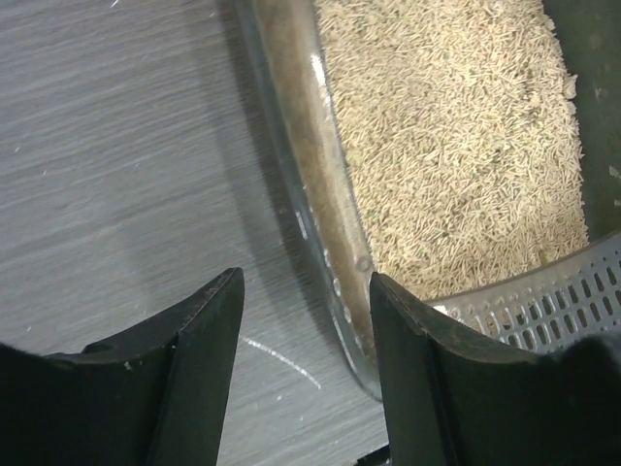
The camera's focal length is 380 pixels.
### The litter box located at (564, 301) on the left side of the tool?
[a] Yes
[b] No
[b] No

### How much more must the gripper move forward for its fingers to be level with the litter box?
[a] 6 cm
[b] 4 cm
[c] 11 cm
[b] 4 cm

